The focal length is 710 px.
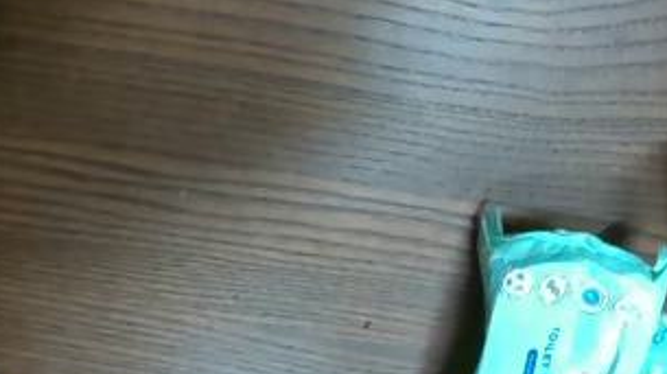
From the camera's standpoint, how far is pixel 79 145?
0.288 metres

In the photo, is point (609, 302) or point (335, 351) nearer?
point (609, 302)

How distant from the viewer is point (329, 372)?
324 mm

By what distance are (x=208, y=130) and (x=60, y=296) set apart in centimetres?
9.9

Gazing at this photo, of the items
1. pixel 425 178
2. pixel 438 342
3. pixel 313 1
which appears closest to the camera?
pixel 313 1

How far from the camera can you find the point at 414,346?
1.054ft

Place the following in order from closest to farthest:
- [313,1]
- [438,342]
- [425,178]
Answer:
[313,1], [425,178], [438,342]

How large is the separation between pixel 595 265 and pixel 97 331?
21.1cm

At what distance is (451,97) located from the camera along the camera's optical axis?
0.289m

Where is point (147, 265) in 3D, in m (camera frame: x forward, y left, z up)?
(0.305, 0.079, -0.033)

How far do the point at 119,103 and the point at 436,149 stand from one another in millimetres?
130

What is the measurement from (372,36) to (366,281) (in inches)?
4.14

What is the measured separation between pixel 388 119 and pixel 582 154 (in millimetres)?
84

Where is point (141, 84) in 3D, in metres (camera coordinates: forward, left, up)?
(0.282, 0.076, 0.041)

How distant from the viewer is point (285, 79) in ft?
0.931

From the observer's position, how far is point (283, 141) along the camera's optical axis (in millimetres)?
291

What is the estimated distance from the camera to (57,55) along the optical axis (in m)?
0.278

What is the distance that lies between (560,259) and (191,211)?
15.1cm

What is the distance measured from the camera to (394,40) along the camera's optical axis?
0.923ft

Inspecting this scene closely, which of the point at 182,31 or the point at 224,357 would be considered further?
the point at 224,357

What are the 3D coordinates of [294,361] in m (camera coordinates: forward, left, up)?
(0.321, 0.017, -0.078)

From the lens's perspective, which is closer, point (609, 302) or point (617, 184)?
point (609, 302)

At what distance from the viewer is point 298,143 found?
0.292 meters
